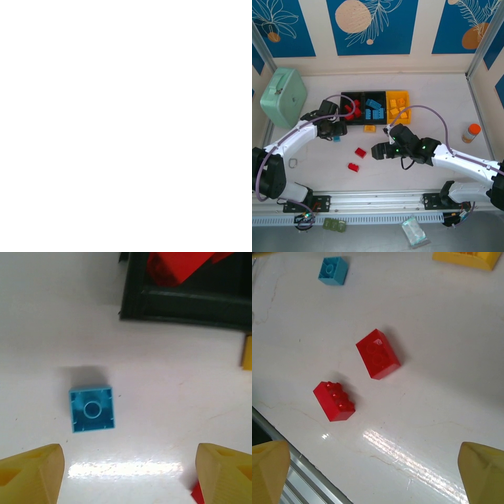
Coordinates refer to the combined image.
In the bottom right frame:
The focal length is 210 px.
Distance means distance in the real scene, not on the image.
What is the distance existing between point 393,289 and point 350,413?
16.2 centimetres

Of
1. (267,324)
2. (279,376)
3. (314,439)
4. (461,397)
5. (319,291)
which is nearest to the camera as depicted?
(461,397)

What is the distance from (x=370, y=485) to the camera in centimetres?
23.9

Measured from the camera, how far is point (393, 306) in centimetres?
25.1

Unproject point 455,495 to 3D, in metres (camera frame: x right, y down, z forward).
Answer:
(0.073, 0.111, 0.196)

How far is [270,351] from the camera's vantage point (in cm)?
36.2

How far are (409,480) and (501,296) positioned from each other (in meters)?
0.204

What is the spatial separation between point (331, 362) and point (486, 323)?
195 millimetres

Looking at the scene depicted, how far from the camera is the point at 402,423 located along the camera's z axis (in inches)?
9.00

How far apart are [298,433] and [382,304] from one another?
22.1 cm

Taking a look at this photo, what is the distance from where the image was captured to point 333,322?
295 mm

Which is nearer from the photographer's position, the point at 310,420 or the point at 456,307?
the point at 456,307

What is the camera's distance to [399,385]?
236mm

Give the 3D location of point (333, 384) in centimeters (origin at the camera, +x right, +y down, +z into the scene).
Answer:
(-5.7, 0.8, 26.4)

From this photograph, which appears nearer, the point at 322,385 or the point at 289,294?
the point at 322,385

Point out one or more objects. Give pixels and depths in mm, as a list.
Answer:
- shiny white table (467,357): 205 mm

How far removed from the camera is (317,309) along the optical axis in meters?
0.315

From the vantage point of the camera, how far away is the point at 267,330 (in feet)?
1.234
